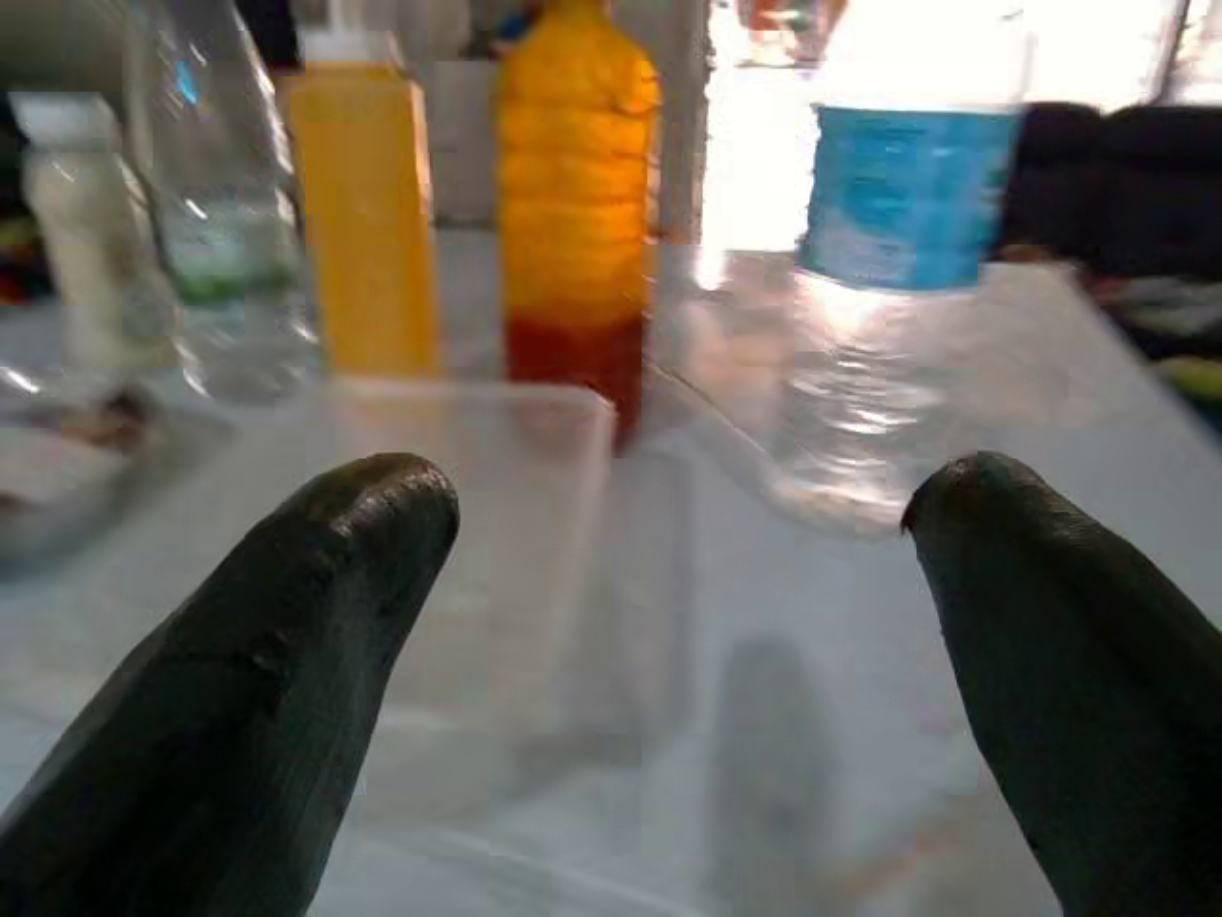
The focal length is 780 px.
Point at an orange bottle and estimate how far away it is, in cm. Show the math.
Position in the image: (363, 239)
Opposite edges: (305, 210), (431, 200)
Apparent span = sqrt((431 - 305)^2 + (210 - 200)^2) = 126 px
Real span ≈ 5.1 cm
Depth = focal length * real span / apparent span = 780 * 5.1 / 126 = 31.6 cm
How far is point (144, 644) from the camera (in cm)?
6.8
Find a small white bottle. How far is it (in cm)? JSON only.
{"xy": [79, 232], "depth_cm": 38.3}
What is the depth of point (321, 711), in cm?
6.6
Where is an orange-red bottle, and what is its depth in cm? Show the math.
Position in the image: (573, 211)
Opposite edges: (500, 218), (654, 226)
Apparent span = sqrt((654 - 500)^2 + (226 - 218)^2) = 154 px
Real span ≈ 6.0 cm
Depth = focal length * real span / apparent span = 780 * 6.0 / 154 = 30.4 cm
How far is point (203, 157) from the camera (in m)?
0.34
